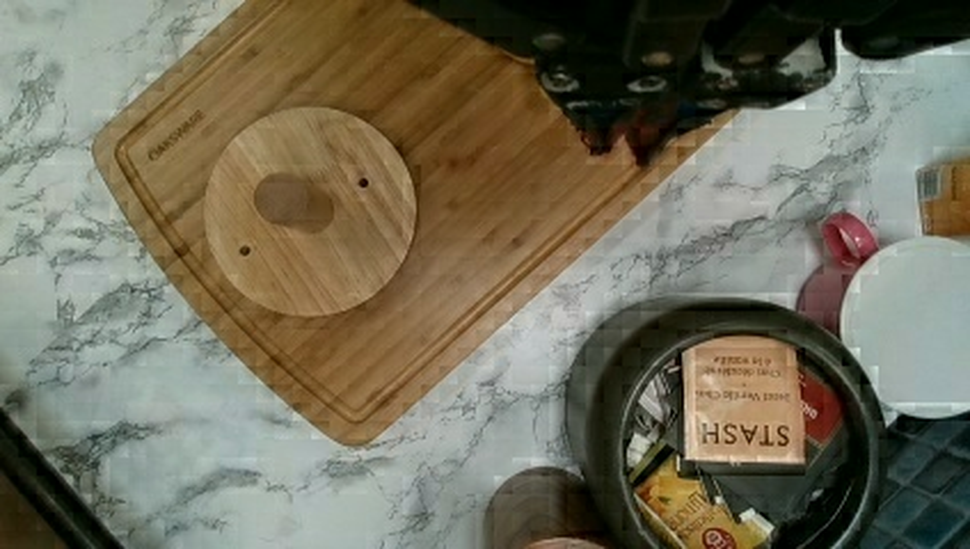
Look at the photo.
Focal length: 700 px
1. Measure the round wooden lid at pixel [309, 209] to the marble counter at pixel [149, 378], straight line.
206 mm
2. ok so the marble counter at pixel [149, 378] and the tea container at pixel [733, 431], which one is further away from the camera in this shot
the marble counter
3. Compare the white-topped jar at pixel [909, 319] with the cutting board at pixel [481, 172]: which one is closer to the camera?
the white-topped jar
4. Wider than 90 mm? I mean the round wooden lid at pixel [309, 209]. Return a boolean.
true
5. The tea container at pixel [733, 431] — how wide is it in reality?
65 mm
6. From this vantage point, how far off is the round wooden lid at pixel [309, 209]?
419 mm
